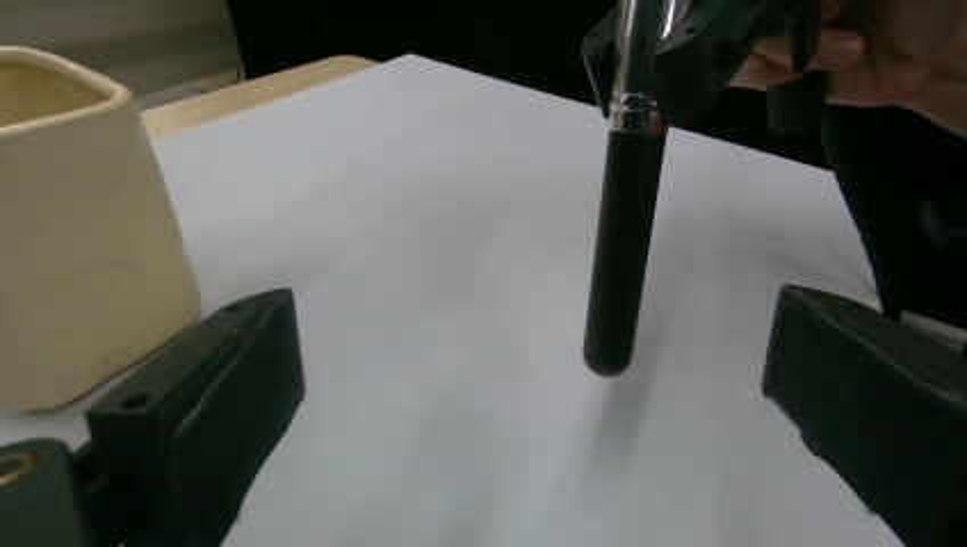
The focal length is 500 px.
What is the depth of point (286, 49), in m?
1.300
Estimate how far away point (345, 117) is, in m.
0.436
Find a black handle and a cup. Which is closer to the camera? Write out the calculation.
Black handle: at (635, 149), depth ≈ 14.1 cm
Cup: at (99, 290), depth ≈ 17.9 cm
Compare the depths: 14.1 < 17.9
Closer to the camera: black handle
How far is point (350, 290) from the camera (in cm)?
26.5
